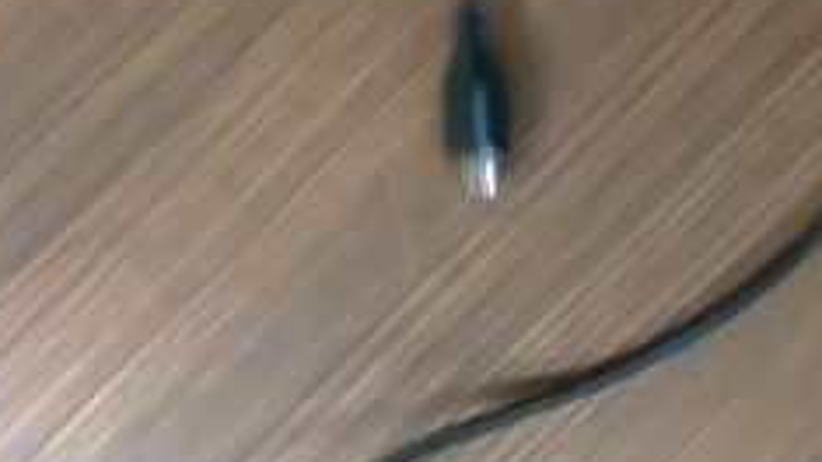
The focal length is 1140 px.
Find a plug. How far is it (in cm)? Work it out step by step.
Location: (470, 75)
Edges: (469, 5), (481, 197)
Size in pixels = sqrt((481 - 469)**2 + (197 - 5)**2) = 192 px
True size ~ 5.6 cm
Depth = focal length * true size / size in pixels = 1140 * 5.6 / 192 = 33.2 cm
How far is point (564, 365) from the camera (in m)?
0.31
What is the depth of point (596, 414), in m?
0.31
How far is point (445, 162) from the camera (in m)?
0.33
